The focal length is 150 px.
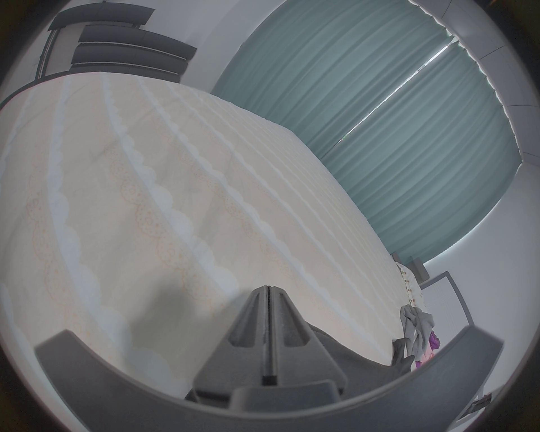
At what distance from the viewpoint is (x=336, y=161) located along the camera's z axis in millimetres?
1256

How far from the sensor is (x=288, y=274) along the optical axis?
15.5 cm

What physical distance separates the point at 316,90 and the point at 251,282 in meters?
1.65

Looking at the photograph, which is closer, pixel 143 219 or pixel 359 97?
pixel 143 219

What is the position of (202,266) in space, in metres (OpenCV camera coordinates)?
(-0.050, 0.038, 0.100)

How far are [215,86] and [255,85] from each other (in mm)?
644

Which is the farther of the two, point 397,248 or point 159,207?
point 397,248

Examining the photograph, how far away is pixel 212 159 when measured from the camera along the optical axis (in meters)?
0.18

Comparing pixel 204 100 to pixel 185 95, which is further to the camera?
pixel 204 100

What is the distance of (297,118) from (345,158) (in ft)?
1.97

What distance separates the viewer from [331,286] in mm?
191

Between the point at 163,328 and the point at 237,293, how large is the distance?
0.192ft

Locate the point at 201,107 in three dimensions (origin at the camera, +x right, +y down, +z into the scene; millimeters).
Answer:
(-153, -244, 264)

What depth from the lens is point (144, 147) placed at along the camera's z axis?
0.12 meters

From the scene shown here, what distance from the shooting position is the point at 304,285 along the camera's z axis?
15.9cm

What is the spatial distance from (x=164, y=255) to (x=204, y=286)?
0.04 meters

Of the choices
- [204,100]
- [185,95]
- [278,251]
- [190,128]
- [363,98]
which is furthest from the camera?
[363,98]

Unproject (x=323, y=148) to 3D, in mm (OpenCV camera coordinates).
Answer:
(514, -636, 1267)

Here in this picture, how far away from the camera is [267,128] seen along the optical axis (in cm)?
54.3

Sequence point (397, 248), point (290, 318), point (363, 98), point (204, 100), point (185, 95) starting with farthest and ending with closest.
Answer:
point (397, 248) → point (363, 98) → point (204, 100) → point (185, 95) → point (290, 318)

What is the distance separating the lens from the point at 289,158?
444mm

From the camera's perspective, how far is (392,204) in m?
1.16

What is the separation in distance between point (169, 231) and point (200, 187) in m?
0.06
